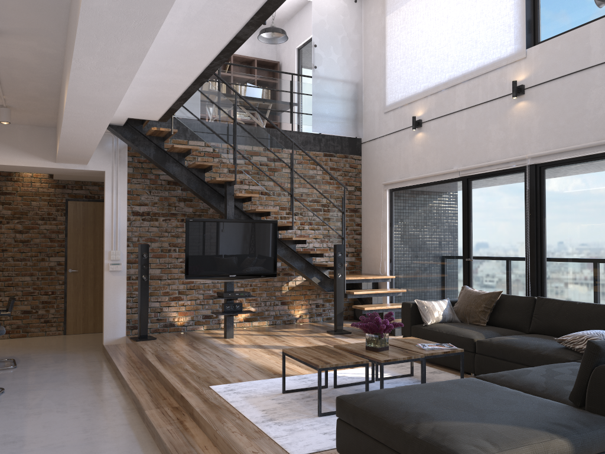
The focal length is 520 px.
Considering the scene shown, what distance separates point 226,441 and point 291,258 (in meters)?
4.44

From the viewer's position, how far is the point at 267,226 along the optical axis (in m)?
6.78

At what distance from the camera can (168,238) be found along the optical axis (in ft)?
23.5

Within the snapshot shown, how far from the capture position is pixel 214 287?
24.4 feet

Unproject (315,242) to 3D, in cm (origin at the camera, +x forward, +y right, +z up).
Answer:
(817, 20, -12)

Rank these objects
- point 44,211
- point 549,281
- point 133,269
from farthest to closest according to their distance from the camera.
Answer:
point 44,211
point 133,269
point 549,281

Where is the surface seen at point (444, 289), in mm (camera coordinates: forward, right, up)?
(6889, 1861, -721)

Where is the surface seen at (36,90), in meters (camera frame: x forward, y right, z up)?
(5.02, -2.55, 1.38)

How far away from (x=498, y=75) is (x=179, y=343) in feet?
16.1

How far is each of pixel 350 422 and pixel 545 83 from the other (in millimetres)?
4363

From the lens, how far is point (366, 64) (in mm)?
8493

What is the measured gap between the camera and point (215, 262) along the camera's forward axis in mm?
6476

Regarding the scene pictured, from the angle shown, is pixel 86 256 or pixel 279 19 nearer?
pixel 86 256

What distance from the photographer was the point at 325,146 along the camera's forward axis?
828 cm

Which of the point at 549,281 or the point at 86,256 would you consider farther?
the point at 86,256

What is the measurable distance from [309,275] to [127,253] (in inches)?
99.6

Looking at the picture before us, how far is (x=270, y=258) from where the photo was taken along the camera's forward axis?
6.80m

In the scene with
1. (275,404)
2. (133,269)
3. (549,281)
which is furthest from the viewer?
(133,269)

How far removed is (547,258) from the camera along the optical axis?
550cm

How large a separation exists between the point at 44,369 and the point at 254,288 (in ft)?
9.66

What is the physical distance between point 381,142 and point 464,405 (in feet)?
19.6

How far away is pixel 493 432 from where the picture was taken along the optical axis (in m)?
2.24

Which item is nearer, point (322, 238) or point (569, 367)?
point (569, 367)
